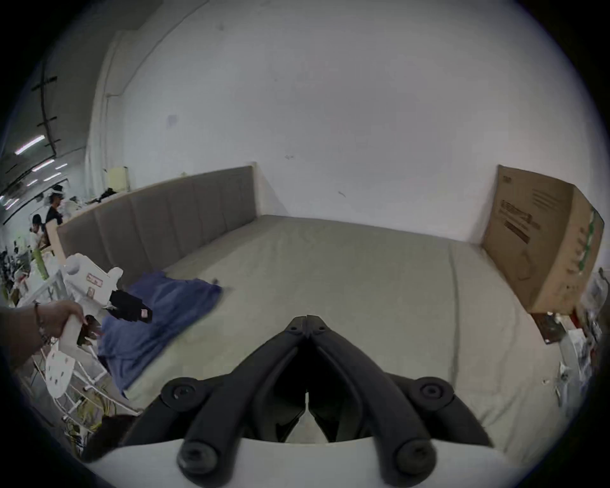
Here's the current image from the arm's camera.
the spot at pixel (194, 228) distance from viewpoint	77.3 cm.
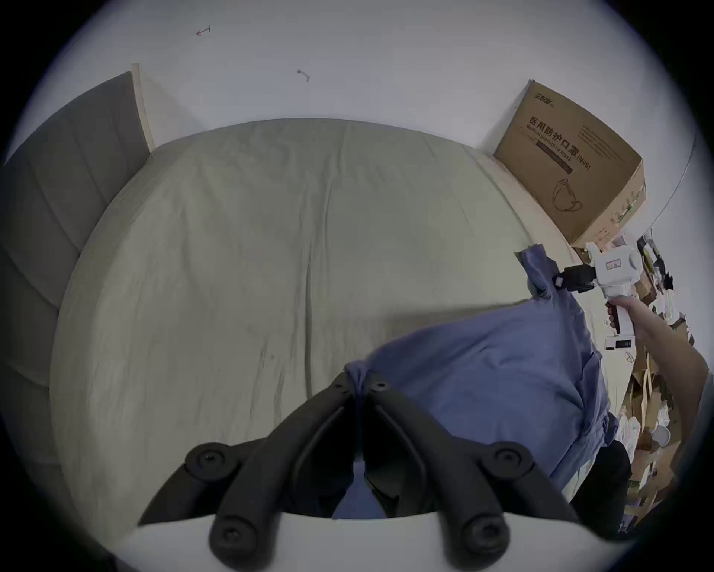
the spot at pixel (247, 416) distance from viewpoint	15.8 cm.
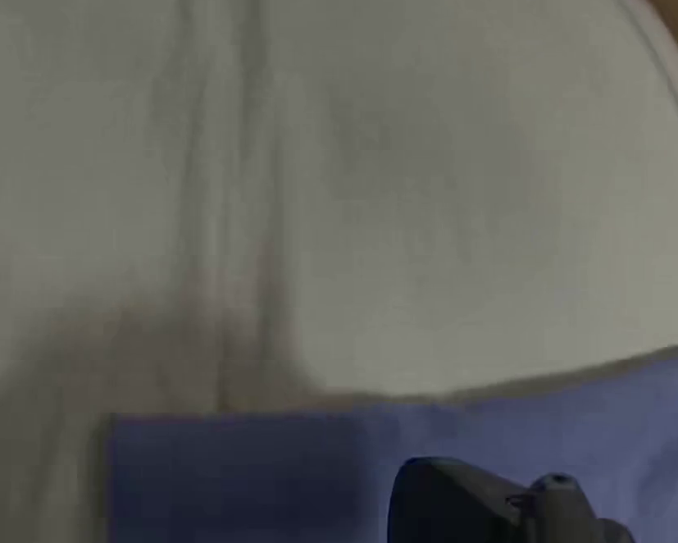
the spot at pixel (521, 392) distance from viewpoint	15.6 cm.
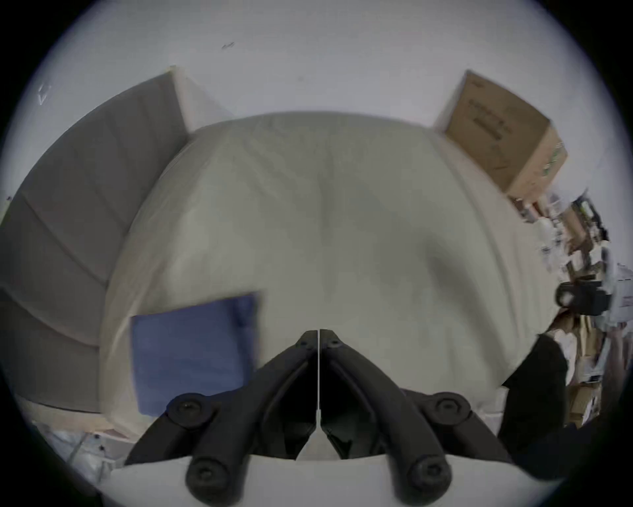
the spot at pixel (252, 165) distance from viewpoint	47.6 cm.
